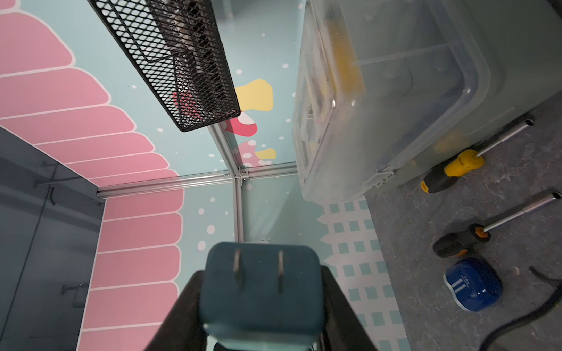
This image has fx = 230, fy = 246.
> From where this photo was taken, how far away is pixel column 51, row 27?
About 32.8 cm from the camera.
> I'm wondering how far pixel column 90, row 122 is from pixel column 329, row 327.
Somewhere around 68.9 cm.
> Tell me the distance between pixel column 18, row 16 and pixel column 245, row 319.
Approximately 53.2 cm.
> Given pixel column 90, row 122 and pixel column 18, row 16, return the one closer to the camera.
Pixel column 18, row 16 is closer.
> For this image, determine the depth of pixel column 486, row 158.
Around 34.1 cm.
